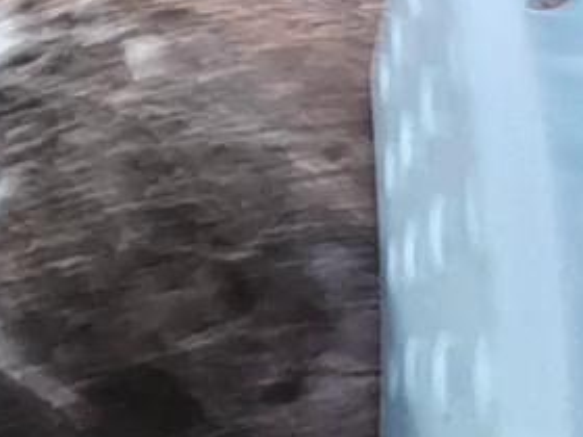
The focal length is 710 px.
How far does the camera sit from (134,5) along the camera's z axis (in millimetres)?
136

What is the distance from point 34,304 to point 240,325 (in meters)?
0.038

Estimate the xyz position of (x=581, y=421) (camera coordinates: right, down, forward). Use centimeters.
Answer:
(5.3, 3.5, 11.8)

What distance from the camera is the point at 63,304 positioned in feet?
0.408

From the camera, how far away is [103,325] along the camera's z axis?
0.407 feet

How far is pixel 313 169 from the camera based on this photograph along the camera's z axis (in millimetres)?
132

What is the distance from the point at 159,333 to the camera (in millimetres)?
125

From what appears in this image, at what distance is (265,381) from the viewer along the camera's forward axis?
12.4 cm

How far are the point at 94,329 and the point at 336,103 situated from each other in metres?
0.062

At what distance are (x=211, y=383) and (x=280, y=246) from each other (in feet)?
0.090

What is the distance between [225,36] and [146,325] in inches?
2.26

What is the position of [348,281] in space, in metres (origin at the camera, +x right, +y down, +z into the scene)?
(0.010, 0.011, 0.128)

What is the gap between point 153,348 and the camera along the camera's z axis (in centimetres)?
12.4

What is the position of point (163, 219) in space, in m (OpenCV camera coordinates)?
(-0.023, 0.000, 0.128)

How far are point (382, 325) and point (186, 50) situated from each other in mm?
63

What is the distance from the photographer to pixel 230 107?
5.23 inches

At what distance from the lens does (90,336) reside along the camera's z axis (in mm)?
124
